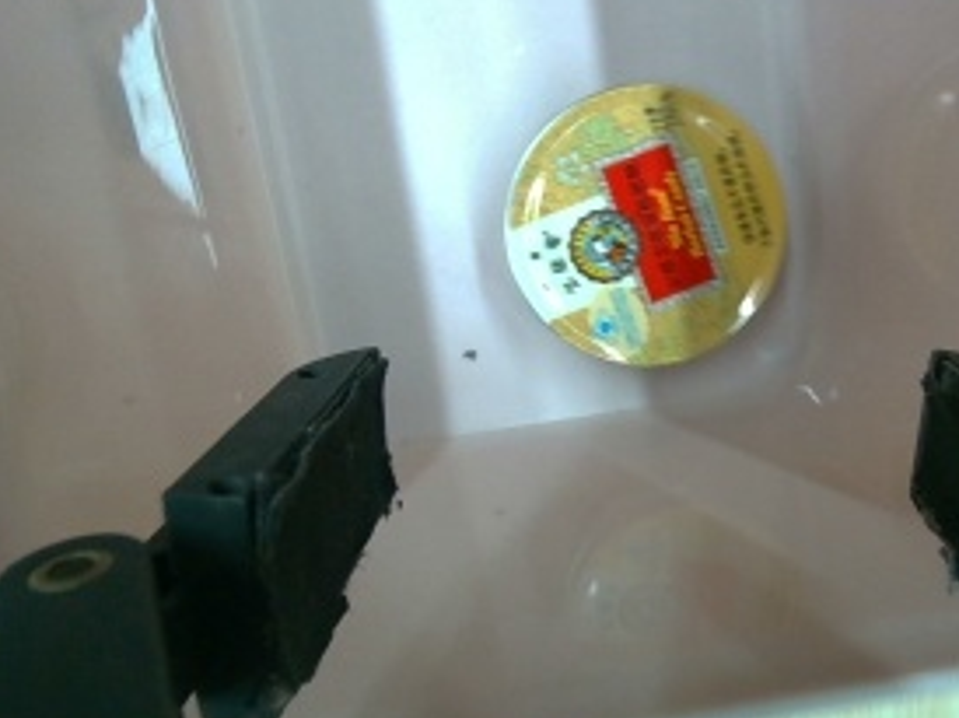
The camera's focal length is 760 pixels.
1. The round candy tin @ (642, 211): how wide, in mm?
Approximately 69 mm
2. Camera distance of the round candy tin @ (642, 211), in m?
Approximately 0.188 m
